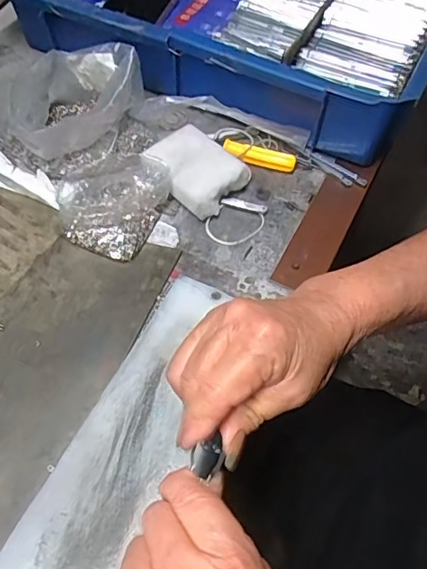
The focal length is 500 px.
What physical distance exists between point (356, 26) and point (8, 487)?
48.7 centimetres

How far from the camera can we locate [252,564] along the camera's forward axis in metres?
0.197

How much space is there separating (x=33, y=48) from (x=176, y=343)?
1.290ft

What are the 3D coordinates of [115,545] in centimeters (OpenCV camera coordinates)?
(-5.8, 15.3, 28.3)

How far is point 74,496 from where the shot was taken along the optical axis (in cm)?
29.7

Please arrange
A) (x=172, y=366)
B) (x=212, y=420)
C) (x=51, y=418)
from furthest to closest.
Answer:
1. (x=51, y=418)
2. (x=172, y=366)
3. (x=212, y=420)

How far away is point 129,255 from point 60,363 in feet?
0.341

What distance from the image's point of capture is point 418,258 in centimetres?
30.6

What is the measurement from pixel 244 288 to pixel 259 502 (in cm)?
19.0

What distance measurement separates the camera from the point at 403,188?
1.258m

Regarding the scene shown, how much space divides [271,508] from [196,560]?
0.245 m

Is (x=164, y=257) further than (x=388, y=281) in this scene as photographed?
Yes

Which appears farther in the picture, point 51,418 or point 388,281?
point 51,418

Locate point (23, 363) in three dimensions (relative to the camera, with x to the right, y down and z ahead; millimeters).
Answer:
(-137, 57, 354)

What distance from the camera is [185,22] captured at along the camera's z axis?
586 mm

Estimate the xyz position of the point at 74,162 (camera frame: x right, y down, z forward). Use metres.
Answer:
(-0.125, -0.109, 0.451)

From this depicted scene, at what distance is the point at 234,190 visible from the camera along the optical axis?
44.6 cm

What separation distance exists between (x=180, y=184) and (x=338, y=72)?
0.570 ft

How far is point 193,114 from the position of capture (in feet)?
1.632

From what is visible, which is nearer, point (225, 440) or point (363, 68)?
point (225, 440)

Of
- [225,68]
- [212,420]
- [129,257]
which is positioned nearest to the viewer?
[212,420]

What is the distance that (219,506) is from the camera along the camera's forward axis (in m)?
0.216

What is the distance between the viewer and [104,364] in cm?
35.5
